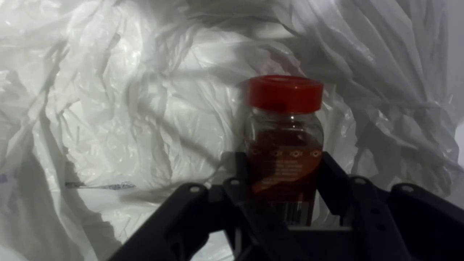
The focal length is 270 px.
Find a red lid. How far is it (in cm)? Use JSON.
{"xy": [281, 93], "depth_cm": 13.7}
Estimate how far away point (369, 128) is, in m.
0.175
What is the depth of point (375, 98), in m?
0.163
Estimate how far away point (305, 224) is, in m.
0.155
